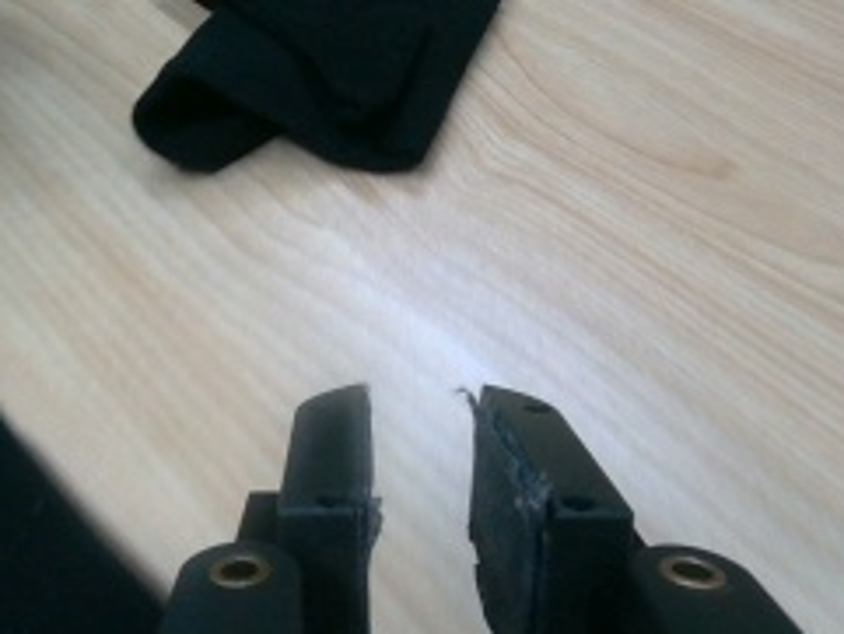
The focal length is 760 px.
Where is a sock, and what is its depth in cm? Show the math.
Location: (334, 75)
Endpoints: (152, 85), (457, 85)
Apparent span = 457 - 152 = 305 px
Real span ~ 9.0 cm
Distance = focal length * real span / apparent span = 760 * 9.0 / 305 = 22.4 cm
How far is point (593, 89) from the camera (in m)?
0.23
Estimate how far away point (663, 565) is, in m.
0.07
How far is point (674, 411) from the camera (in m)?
0.18
